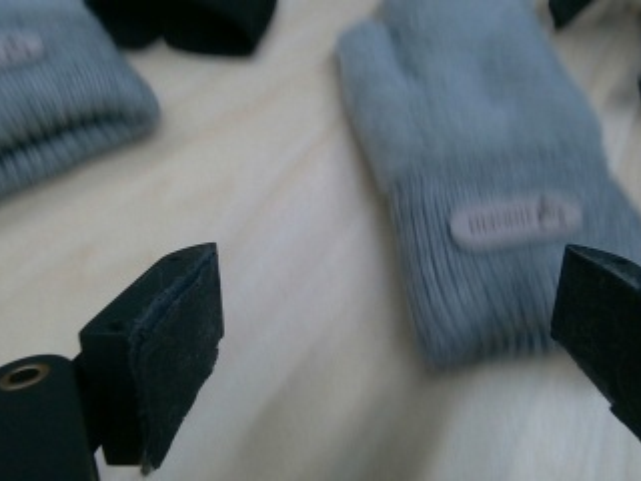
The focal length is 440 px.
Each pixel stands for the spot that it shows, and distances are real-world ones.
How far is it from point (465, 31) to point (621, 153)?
94 mm

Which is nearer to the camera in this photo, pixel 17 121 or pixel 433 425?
pixel 433 425

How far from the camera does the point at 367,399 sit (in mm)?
133

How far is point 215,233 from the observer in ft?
0.54

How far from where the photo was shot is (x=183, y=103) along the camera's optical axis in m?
0.20

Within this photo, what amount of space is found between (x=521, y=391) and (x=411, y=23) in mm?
167

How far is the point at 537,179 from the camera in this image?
0.503 feet

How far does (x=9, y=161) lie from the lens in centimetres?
16.0

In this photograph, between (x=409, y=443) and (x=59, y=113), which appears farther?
(x=59, y=113)

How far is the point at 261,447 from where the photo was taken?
12.6cm

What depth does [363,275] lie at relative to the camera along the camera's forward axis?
157 millimetres

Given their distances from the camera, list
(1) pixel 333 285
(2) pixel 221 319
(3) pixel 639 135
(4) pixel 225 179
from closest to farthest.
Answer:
(2) pixel 221 319, (1) pixel 333 285, (4) pixel 225 179, (3) pixel 639 135

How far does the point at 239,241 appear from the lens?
16.3 centimetres

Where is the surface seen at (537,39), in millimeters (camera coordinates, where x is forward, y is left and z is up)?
(196, -102, 94)

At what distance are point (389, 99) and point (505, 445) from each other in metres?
0.14

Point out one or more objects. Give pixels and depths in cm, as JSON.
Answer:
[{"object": "small pale oblong tag", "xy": [515, 219], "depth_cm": 14.3}]

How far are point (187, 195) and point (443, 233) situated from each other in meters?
0.10

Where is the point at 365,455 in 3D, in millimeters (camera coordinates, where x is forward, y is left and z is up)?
(125, -13, -62)
